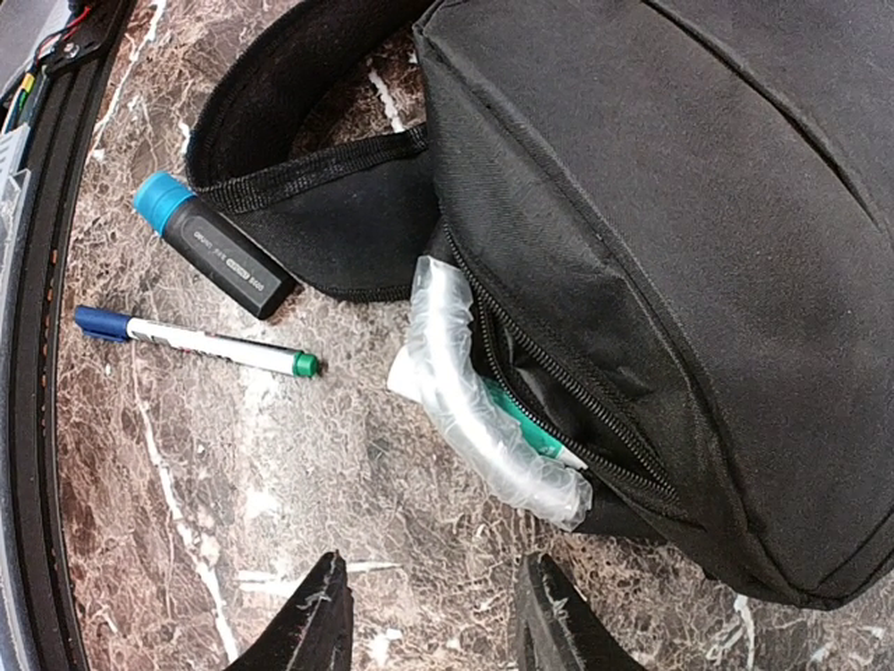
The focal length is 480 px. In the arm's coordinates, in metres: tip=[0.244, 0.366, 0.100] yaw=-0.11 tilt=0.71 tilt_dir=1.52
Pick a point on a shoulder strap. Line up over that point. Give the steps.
Shoulder strap: pixel (278, 84)
Going straight down, the gripper lands at: (448, 525)
Error right in the picture ≈ -0.069 m
Error up in the picture ≈ 0.176 m
Picture right, in the arm's axes = (cos(yaw), sin(yaw)) = (cos(-0.11), sin(-0.11)) = (0.994, -0.110)
Picture up, in the arm's axes = (-sin(yaw), cos(yaw)) = (0.110, 0.994)
Move = error right · picture right + error up · picture up = -0.069 · (0.994, -0.110) + 0.176 · (0.110, 0.994) = (-0.049, 0.183) m
Goal = tip + move = (0.244, 0.366) + (-0.049, 0.183) = (0.195, 0.549) m
Length of the move = √((-0.049)² + 0.183²) = 0.189 m
Lined up to begin with (within 0.02 m)? 0.189 ≥ 0.02, so no
